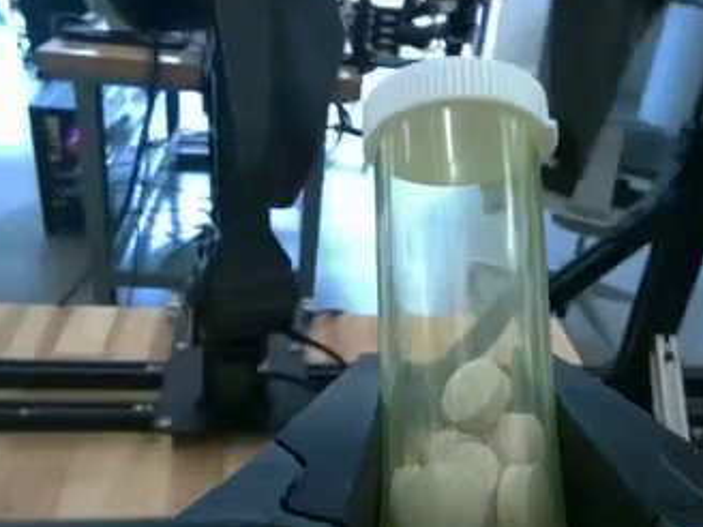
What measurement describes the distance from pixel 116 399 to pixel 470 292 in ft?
1.902

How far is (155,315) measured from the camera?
2.464 ft

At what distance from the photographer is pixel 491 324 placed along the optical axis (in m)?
0.081

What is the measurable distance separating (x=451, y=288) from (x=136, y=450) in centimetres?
54.8

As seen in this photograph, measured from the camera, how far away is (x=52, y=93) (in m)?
2.525

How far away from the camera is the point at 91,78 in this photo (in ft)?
5.657

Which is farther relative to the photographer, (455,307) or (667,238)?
(667,238)

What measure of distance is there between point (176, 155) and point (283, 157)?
266.7 centimetres

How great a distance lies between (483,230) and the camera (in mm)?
85

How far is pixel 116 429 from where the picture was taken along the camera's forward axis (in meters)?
0.593

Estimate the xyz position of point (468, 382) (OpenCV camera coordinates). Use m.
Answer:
(0.014, 0.014, 0.080)

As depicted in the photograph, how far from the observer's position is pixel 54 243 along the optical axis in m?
2.573

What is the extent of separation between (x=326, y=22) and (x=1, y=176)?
3267mm

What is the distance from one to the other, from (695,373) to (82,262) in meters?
2.197

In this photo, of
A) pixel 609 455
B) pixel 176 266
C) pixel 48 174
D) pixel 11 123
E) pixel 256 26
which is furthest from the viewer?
pixel 11 123

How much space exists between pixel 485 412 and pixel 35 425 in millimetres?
588

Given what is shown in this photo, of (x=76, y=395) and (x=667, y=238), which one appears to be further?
(x=76, y=395)

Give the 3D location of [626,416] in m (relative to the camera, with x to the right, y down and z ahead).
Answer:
(0.032, 0.018, 0.079)

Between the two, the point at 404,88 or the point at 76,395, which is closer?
the point at 404,88

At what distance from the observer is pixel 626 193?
204.2 centimetres

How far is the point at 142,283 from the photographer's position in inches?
86.85

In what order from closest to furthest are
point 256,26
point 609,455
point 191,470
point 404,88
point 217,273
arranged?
point 609,455
point 404,88
point 256,26
point 217,273
point 191,470

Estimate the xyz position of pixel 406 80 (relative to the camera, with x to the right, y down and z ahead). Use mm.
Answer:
(7, -24, 92)
